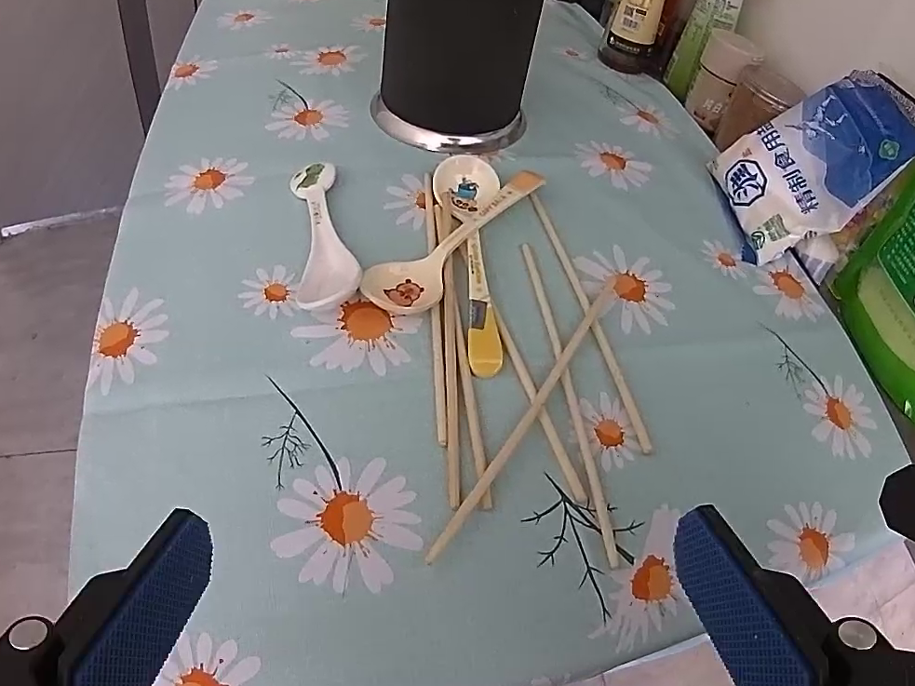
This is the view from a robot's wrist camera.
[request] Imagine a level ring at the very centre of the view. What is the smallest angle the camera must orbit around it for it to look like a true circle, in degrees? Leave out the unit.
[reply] 37
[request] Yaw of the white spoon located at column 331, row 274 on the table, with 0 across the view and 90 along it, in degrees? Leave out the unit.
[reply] 77
